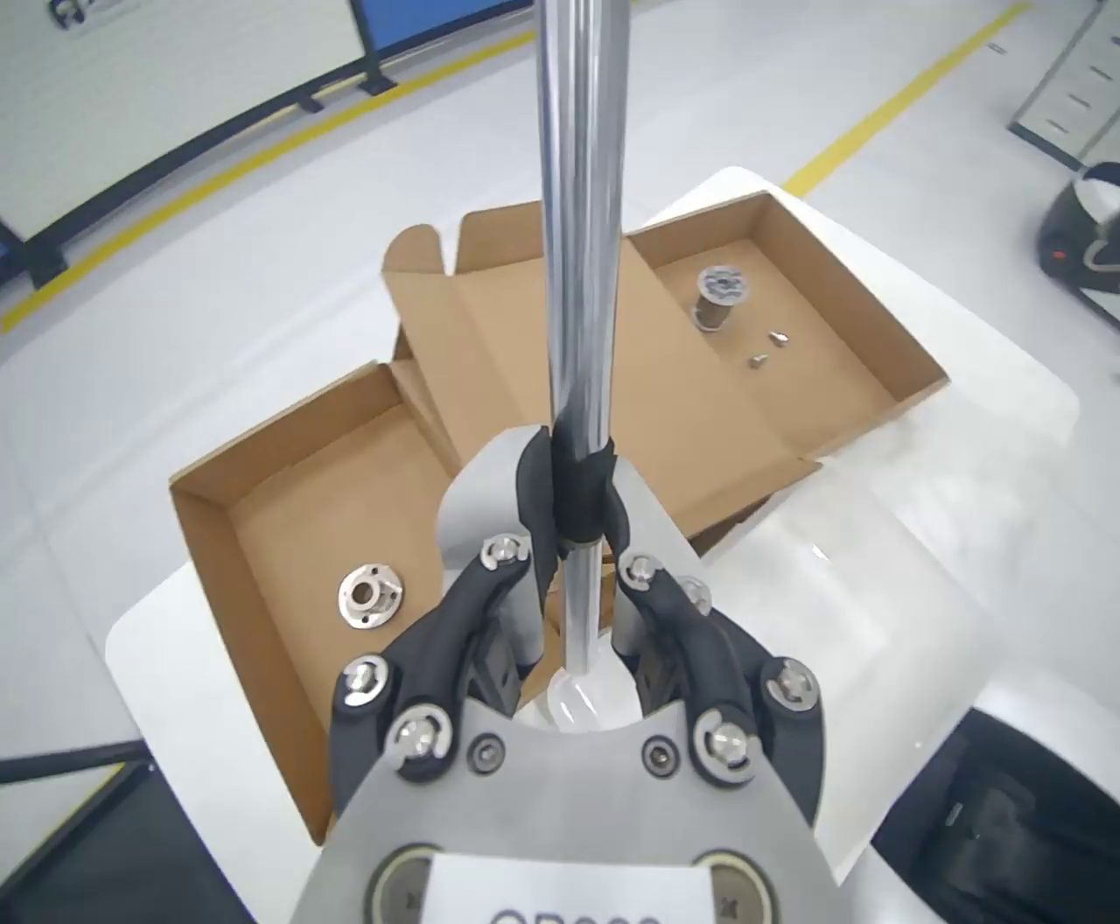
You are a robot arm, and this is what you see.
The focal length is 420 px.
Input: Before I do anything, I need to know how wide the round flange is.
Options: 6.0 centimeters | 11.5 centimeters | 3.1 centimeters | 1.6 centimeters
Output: 6.0 centimeters
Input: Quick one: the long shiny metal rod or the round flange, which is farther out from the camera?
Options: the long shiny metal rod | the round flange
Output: the round flange
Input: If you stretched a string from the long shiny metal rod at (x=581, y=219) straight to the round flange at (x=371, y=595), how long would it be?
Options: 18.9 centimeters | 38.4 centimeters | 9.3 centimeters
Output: 38.4 centimeters
